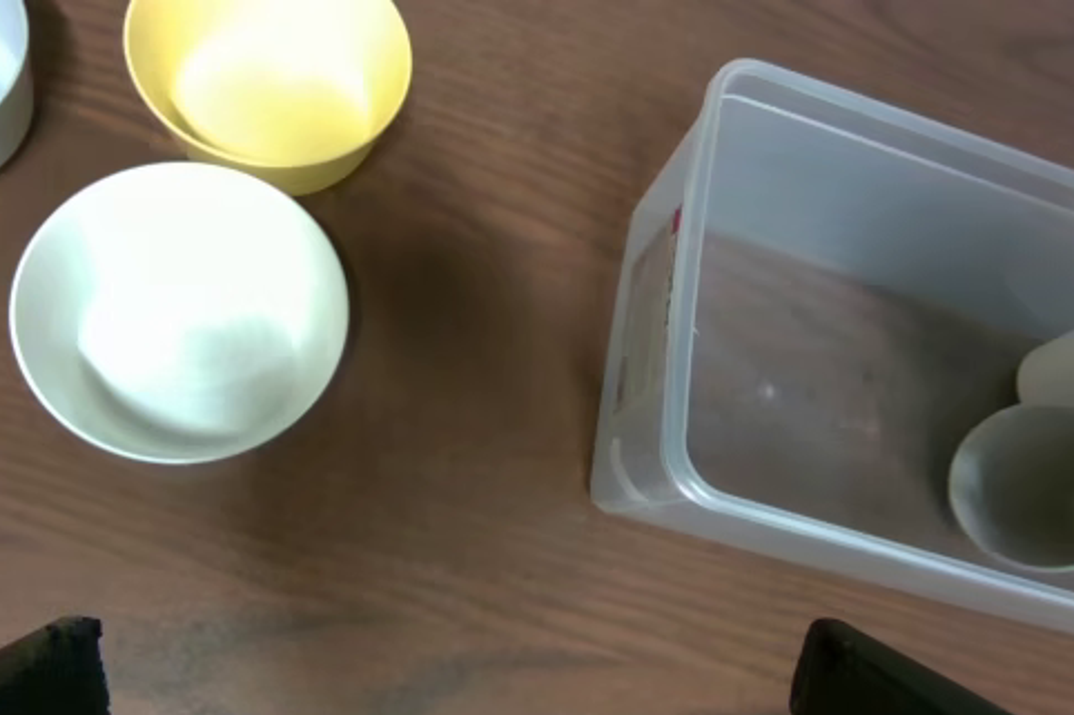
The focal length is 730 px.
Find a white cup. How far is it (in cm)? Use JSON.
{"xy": [179, 304], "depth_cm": 30.9}
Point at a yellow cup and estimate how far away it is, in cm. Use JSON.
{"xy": [268, 76], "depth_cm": 35.1}
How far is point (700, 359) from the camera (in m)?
0.36
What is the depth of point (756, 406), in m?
0.36
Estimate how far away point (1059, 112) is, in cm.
46.5
